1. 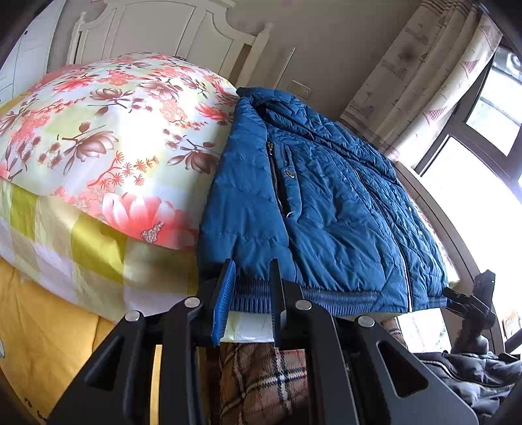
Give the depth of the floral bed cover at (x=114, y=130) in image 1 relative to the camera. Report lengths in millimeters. 153
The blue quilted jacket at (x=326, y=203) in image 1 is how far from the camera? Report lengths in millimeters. 232
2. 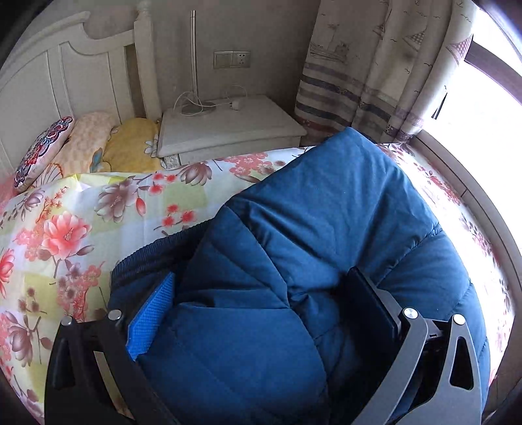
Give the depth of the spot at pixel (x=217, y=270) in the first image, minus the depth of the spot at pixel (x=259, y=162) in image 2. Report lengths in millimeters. -187
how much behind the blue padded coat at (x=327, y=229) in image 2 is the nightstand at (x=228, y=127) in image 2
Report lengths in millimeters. 538
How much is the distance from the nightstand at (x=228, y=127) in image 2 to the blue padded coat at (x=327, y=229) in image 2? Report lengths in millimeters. 648
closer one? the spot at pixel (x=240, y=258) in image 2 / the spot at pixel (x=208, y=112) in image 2 spot at pixel (x=240, y=258) in image 2
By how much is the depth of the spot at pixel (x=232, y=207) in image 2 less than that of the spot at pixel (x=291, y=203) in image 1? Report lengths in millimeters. 69
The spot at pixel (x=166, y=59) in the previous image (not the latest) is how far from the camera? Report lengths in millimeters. 391
